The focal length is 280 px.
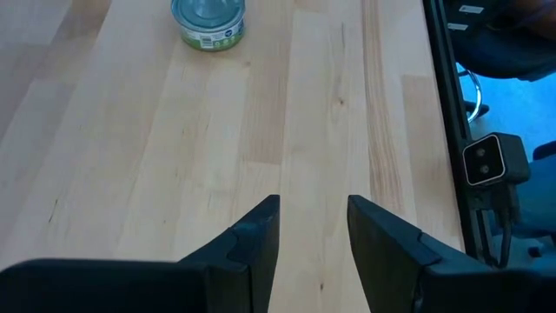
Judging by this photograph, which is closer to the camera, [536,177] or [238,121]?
[238,121]

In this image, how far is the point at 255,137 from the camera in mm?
300

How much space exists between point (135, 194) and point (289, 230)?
0.151 metres

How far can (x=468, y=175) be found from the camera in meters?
0.284

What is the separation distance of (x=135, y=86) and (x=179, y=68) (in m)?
0.053

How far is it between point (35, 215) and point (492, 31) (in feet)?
3.155

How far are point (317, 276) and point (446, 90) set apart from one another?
27.0 cm

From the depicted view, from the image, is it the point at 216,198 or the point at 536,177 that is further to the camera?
the point at 536,177

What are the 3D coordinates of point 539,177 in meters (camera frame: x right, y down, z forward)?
(0.575, 0.041, 0.617)

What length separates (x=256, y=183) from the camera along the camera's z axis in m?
0.281

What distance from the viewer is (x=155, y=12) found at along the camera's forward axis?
0.354 m

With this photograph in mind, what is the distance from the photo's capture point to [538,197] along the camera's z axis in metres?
0.603

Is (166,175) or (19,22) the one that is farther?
(19,22)

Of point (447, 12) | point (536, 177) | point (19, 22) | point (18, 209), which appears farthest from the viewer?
point (536, 177)

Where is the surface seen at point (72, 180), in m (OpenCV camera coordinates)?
(-0.199, 0.020, 0.267)

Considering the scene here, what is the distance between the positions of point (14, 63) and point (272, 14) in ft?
0.993

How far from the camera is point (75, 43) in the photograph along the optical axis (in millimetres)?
326

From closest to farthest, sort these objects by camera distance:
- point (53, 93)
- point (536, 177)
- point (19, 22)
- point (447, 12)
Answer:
point (53, 93) → point (19, 22) → point (447, 12) → point (536, 177)

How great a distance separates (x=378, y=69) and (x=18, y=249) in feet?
1.350

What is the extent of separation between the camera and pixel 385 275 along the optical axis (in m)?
0.073

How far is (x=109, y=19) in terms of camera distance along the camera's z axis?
0.343 m

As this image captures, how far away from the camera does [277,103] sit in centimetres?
31.8

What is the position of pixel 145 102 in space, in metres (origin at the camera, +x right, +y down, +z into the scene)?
(-0.146, -0.062, 0.305)
